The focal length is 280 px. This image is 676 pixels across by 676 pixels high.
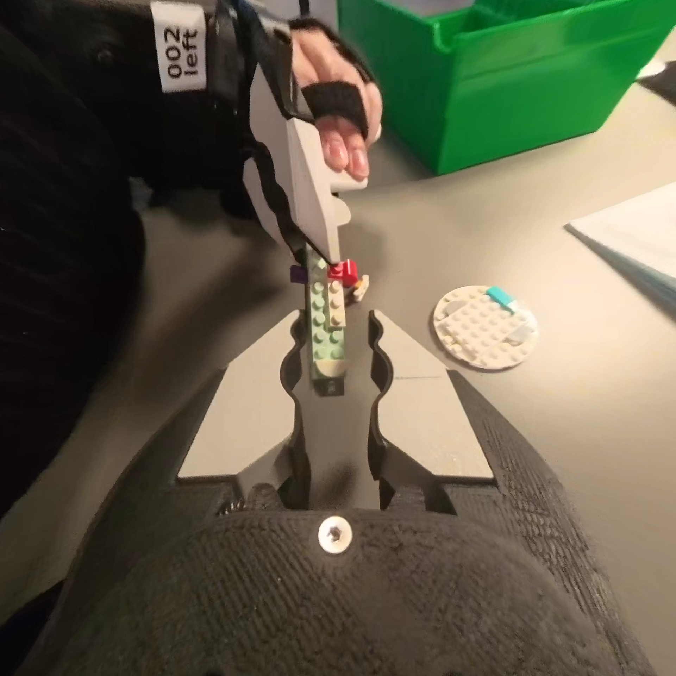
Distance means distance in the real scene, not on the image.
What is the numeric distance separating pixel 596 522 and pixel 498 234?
0.651 ft

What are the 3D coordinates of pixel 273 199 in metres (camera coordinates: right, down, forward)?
(-0.038, -0.082, 0.167)

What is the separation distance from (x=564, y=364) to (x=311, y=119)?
193 mm

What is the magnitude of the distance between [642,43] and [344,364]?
366mm

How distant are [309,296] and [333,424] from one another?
0.076m

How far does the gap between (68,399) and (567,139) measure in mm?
485

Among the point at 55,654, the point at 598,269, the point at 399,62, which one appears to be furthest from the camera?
the point at 399,62

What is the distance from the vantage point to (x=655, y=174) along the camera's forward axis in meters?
0.253

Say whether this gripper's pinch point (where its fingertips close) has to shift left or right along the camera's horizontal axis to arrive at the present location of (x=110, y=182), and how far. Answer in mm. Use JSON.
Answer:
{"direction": "left", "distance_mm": 172}

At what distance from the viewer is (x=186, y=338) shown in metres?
0.206

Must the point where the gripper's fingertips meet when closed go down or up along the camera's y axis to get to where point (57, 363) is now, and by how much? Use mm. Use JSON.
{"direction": "down", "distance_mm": 28}

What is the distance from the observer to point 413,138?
29.7 cm

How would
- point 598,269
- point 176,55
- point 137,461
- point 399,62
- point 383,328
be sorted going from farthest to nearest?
1. point 399,62
2. point 598,269
3. point 176,55
4. point 383,328
5. point 137,461

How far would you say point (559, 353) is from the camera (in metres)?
0.175

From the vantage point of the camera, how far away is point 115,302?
0.213 meters

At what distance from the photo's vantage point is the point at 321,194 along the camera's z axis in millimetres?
130

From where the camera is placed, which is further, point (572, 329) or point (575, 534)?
point (572, 329)

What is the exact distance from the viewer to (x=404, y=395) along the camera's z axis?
8.4 cm

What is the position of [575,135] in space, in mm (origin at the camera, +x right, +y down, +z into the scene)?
(243, -208, 291)

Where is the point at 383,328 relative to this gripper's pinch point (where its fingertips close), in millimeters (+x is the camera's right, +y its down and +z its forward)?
(19, 10, -38)

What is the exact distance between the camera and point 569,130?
0.284m

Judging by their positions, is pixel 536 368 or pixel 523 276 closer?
pixel 536 368

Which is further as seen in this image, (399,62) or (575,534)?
(399,62)

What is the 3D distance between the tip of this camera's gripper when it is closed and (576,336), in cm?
15.4

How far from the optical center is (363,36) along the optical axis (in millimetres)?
316

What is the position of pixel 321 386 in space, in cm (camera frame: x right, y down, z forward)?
(-0.7, 2.2, 12.9)
